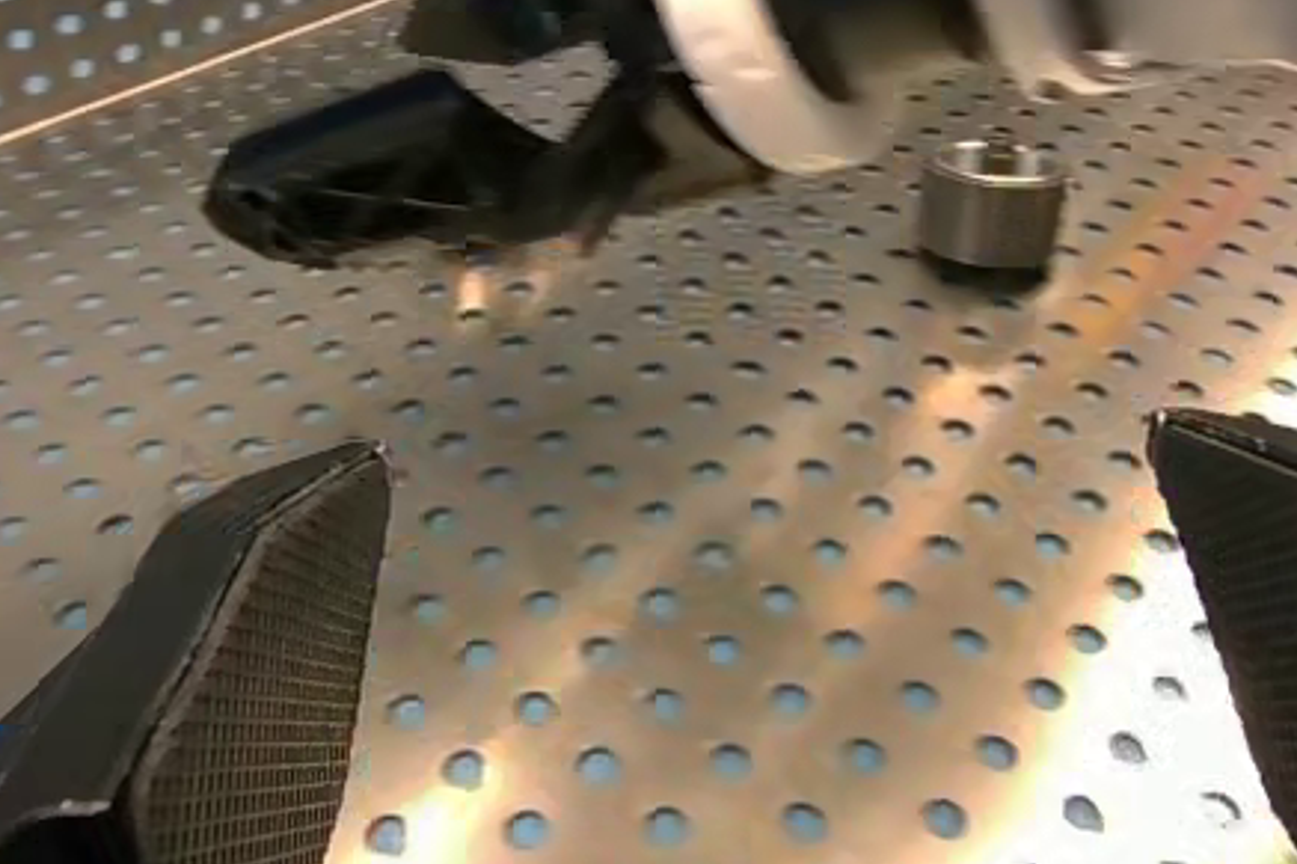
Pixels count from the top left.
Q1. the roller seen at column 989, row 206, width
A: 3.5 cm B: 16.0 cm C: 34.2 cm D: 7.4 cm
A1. A

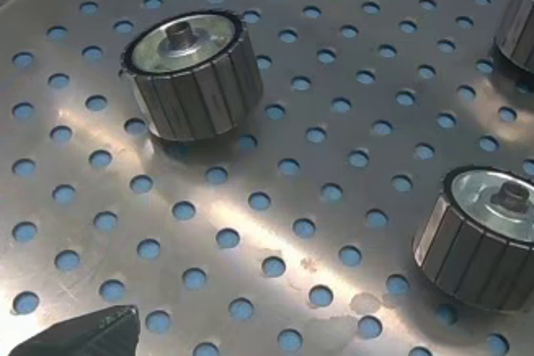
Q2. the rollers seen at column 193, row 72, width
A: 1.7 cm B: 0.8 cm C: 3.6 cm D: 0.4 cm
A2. C

